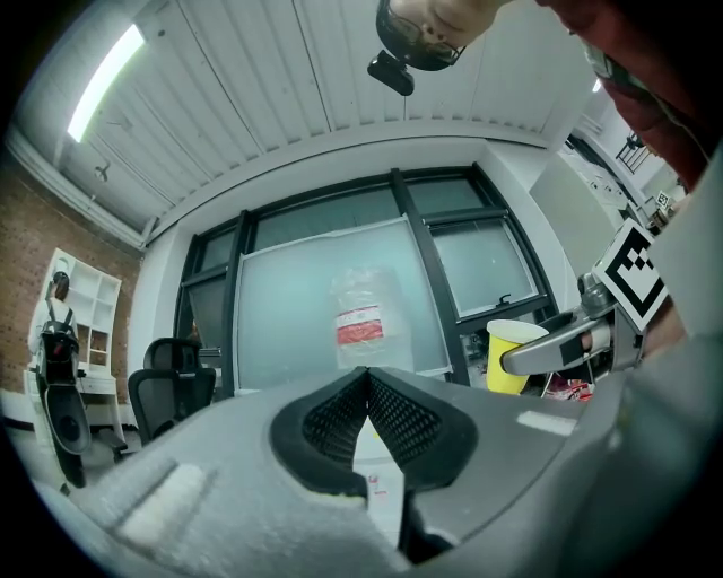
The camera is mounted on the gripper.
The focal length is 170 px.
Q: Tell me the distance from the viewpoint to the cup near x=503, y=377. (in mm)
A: 143 millimetres
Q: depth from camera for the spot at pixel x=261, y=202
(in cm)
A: 156 centimetres
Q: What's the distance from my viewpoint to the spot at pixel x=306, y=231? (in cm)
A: 155 centimetres
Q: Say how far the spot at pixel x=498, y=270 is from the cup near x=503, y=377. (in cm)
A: 134 centimetres
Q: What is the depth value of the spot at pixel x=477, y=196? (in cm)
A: 148 centimetres
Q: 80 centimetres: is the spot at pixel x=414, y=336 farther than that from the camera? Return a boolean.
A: True
